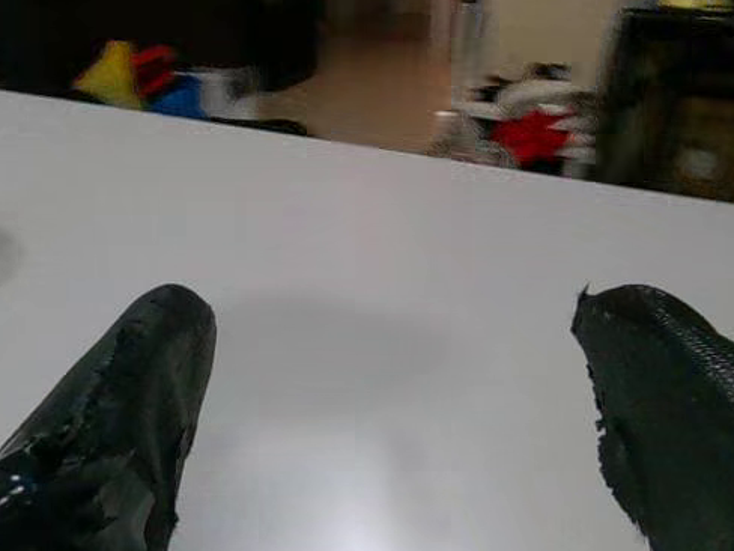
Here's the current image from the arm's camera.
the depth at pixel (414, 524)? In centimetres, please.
Around 22.5 cm.
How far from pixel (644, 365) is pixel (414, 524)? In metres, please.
Around 0.164 m.
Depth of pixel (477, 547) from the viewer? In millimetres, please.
Around 217 mm.
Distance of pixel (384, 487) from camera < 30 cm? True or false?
True.
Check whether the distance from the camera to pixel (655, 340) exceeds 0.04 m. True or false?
True.
